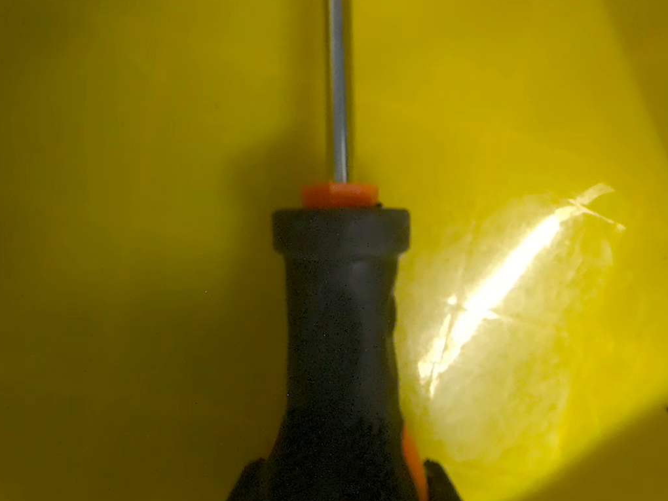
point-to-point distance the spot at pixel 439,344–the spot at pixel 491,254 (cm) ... 2.2
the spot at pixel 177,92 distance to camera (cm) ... 8.8
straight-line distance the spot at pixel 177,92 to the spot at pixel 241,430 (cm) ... 6.8
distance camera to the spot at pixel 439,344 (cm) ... 9.7
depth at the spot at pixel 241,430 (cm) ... 9.9
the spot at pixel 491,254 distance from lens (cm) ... 9.4
